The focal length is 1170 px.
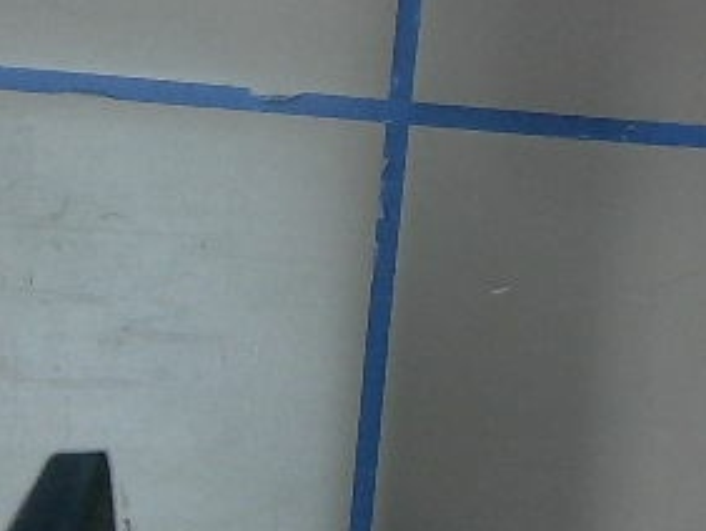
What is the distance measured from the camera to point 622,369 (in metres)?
0.512

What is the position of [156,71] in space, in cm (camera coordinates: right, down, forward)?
(-8.2, -8.1, 48.7)

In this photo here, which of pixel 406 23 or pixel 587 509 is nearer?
pixel 406 23

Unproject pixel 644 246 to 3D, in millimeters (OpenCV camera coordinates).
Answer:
(125, -8, 501)

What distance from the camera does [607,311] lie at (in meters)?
0.507

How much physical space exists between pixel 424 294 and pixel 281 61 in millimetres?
116

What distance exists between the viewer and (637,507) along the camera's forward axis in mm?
523

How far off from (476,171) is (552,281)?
5.8 cm

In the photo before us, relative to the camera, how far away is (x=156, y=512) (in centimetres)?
52.2

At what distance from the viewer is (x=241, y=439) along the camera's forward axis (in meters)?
0.516

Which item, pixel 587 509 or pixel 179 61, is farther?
pixel 587 509

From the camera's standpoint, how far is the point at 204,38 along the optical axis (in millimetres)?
485

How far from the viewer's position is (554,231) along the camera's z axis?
1.640 feet

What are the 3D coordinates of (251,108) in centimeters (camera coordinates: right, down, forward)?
(-4.3, -6.6, 49.0)

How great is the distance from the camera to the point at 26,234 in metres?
0.499

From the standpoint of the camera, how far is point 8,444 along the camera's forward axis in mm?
516

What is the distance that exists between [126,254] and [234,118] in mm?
74

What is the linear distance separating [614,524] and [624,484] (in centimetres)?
1.9

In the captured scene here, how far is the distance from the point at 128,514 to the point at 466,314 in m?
0.172

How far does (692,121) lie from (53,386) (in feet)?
0.970

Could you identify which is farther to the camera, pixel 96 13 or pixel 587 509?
pixel 587 509
